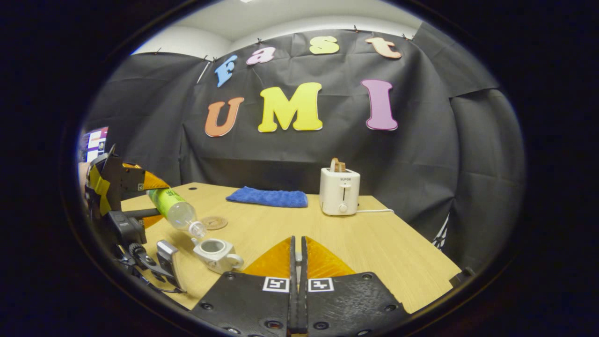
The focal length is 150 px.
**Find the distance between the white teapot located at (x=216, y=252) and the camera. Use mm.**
171

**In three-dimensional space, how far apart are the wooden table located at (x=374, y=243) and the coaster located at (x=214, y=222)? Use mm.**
454

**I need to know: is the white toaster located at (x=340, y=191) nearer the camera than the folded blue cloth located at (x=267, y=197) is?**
yes

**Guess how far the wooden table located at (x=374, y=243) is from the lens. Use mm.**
294

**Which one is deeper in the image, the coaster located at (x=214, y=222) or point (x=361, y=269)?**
coaster located at (x=214, y=222)

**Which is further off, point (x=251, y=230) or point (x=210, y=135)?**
point (x=210, y=135)

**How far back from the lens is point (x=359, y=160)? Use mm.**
651

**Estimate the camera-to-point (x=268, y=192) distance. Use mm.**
703

